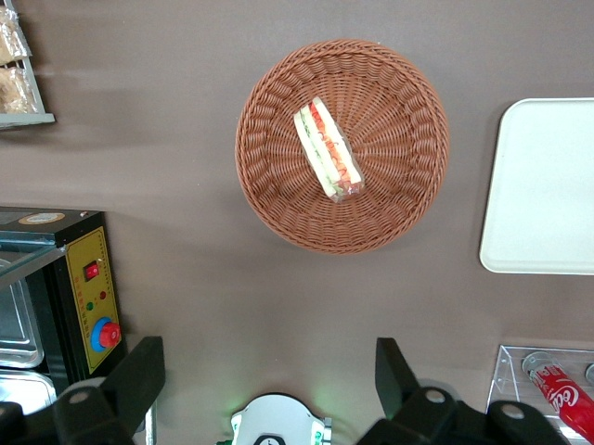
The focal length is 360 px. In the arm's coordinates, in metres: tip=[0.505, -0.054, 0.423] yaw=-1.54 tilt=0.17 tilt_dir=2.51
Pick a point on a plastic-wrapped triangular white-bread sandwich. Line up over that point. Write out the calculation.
Plastic-wrapped triangular white-bread sandwich: at (325, 143)
Going straight down, the gripper lands at: (317, 184)
Gap right in the image ≈ 0.014 m
Gap up in the image ≈ 0.066 m
Image right, in the arm's axes = (cos(yaw), sin(yaw)) = (cos(-1.54), sin(-1.54)) = (0.031, -1.000)
Image up, in the arm's axes = (-sin(yaw), cos(yaw)) = (1.000, 0.031)
Move = gap right · image right + gap up · image up = 0.014 · (0.031, -1.000) + 0.066 · (1.000, 0.031) = (0.066, -0.012) m
Goal = tip + move = (0.505, -0.054) + (0.066, -0.012) = (0.571, -0.066) m
Length of the move = √(0.066² + (-0.012)²) = 0.067 m
Lined up to begin with (within 0.02 m)? 0.067 ≥ 0.02, so no
